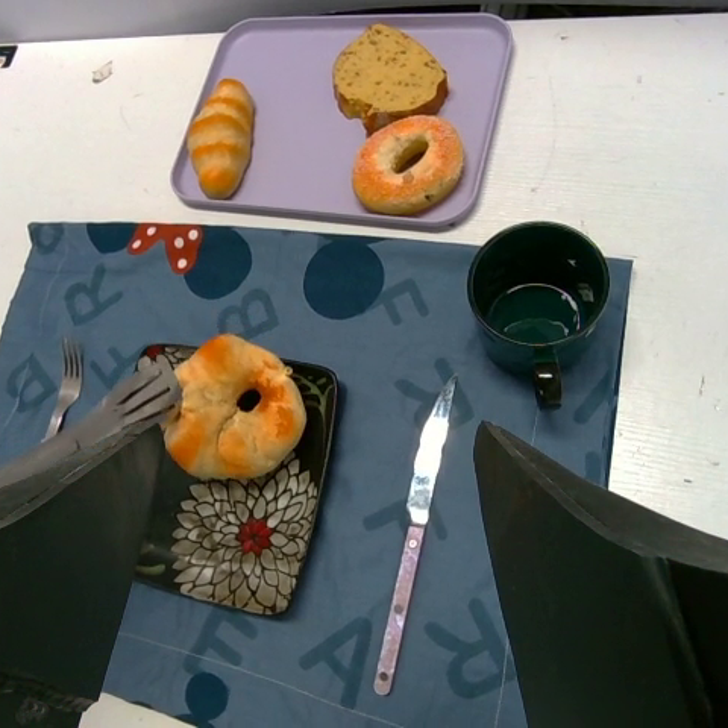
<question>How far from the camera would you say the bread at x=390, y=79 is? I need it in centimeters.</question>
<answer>About 53.6cm</answer>
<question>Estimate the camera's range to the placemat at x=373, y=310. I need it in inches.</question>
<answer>About 19.6in</answer>
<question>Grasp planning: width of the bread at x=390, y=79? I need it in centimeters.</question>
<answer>About 8.7cm</answer>
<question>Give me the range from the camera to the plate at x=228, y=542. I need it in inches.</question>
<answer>About 18.4in</answer>
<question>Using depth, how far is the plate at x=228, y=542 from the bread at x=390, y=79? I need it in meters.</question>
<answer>About 0.427m</answer>
